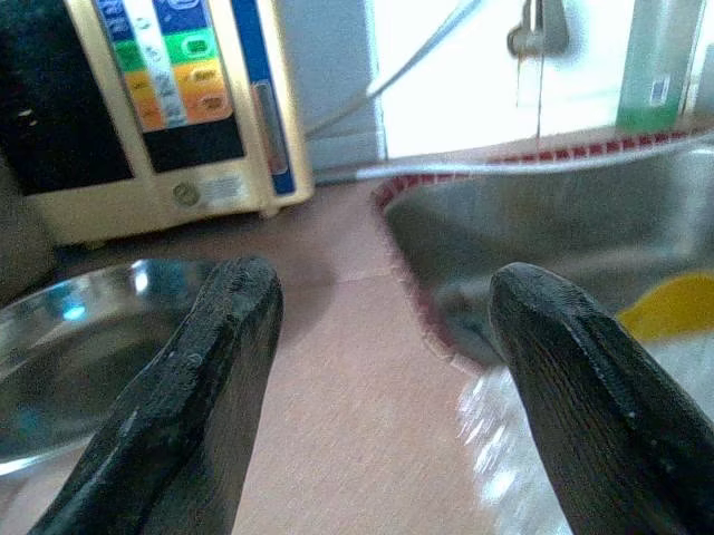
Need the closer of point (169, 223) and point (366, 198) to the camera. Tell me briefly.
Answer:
Going with point (169, 223).
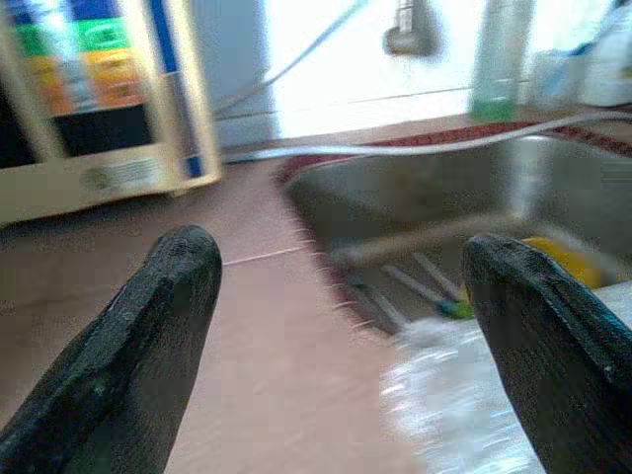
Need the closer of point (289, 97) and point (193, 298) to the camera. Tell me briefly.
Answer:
Going with point (193, 298).
